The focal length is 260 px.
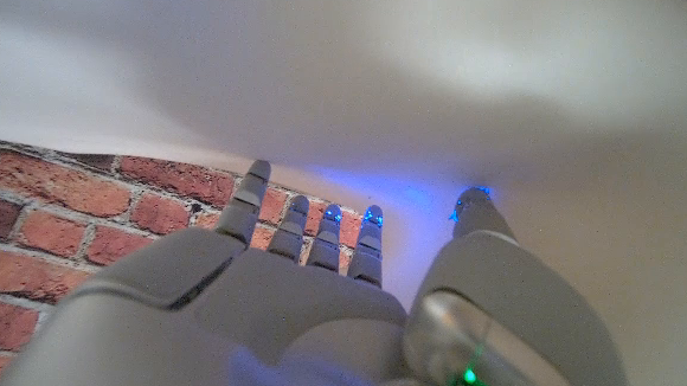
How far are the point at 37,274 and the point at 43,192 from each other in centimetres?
11.9

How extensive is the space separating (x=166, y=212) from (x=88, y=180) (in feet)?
0.423

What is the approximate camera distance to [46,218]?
1.405 ft

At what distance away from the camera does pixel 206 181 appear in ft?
1.573

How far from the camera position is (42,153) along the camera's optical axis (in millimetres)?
440

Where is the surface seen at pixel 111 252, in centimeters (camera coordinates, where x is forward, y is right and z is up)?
(43.8, -38.3, -9.2)

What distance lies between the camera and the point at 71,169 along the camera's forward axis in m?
0.445

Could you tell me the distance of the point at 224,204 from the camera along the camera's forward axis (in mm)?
479

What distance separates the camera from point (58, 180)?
439 millimetres

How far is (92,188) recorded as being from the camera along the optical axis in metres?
0.446

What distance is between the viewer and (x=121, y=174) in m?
0.458

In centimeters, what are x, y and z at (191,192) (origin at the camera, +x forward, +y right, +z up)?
(47.3, -27.0, 0.0)

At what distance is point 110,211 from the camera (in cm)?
44.6

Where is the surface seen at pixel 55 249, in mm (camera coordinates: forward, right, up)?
(425, -460, -84)
